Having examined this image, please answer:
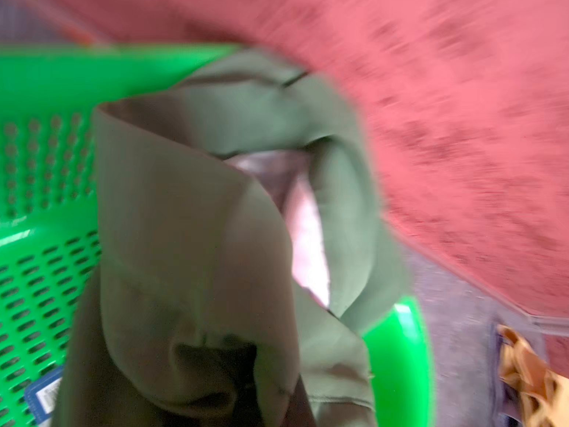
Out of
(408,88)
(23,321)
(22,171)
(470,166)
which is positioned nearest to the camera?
(22,171)

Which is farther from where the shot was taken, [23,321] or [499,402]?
[499,402]

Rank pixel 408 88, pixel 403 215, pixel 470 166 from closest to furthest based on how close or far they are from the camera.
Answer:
pixel 408 88 → pixel 470 166 → pixel 403 215

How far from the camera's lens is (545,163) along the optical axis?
233 millimetres

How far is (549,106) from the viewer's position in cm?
18.7

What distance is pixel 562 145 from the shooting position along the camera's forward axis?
0.699 ft

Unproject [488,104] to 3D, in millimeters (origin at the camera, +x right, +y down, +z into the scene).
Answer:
(153, -77, 195)

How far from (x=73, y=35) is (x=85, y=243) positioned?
0.150 m

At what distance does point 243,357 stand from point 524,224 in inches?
15.57

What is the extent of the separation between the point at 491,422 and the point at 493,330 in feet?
0.478

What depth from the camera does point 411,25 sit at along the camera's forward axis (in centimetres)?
16.0

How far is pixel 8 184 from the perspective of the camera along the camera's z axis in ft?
0.366

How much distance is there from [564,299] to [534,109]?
1.817 feet

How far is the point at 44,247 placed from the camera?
0.144 meters

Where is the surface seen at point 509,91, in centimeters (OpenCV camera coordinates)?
(15.8, -8.0, 18.4)

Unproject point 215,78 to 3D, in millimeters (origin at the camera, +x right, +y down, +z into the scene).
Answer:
(-38, -69, 134)

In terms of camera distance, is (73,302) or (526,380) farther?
(526,380)

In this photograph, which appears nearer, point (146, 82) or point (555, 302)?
point (146, 82)

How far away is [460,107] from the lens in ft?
0.664

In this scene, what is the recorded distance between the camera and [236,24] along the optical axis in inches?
7.10

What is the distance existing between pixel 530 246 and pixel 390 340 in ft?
1.045

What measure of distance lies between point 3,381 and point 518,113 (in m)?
0.369

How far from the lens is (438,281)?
1.377 ft
